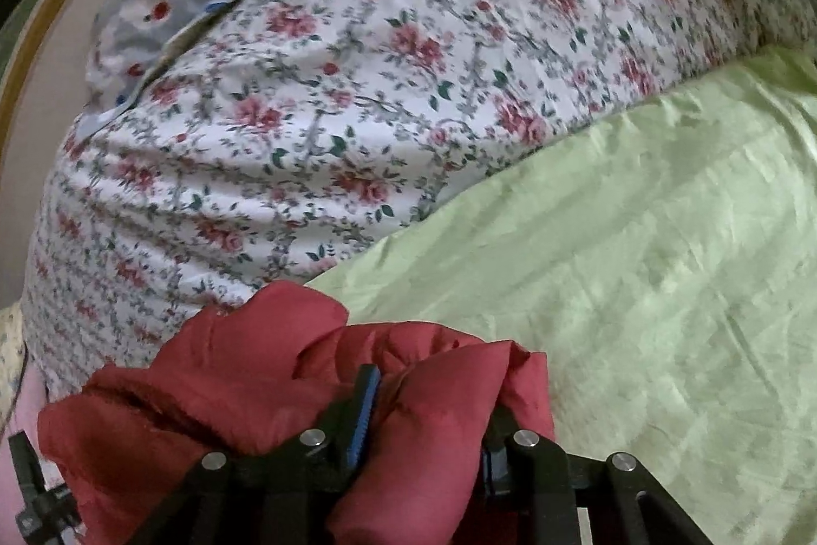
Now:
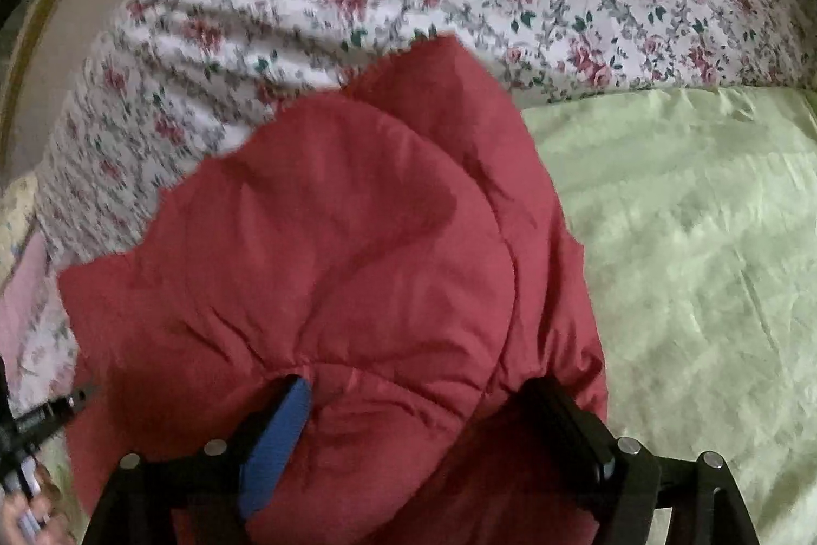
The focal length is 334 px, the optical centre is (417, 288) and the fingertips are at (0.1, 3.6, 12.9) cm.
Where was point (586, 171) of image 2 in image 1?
[536, 254]
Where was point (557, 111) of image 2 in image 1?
[498, 184]
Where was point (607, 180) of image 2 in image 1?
[559, 259]
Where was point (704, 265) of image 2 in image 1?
[682, 324]
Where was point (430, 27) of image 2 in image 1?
[347, 129]
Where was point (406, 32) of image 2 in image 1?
[324, 142]
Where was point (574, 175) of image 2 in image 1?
[524, 263]
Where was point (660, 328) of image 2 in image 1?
[639, 415]
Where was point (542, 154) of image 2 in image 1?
[489, 243]
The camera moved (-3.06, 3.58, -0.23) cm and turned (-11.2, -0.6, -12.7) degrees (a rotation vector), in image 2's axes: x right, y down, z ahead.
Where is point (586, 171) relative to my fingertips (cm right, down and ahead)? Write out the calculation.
In image 1: (536, 254)
Lens distortion: too large to triangulate
Depth by eye: about 20.6 cm
Right of the camera: about 12.1 cm
Down from the camera: about -8.3 cm
Offset = (right, down, depth) - fingertips = (12.1, -8.3, 20.6) - (0.1, 3.6, 12.9) = (12.0, -11.9, 7.7) cm
If I closed now, would that point be between the fingertips? no
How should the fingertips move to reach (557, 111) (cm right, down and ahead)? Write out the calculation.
In image 1: (498, 184)
Lens distortion: too large to triangulate
Depth by eye: about 24.5 cm
Right of the camera: about 12.3 cm
Down from the camera: about -15.5 cm
Offset = (right, down, depth) - fingertips = (12.3, -15.5, 24.5) - (0.1, 3.6, 12.9) = (12.2, -19.1, 11.6) cm
If I closed now, would that point be between the fingertips? no
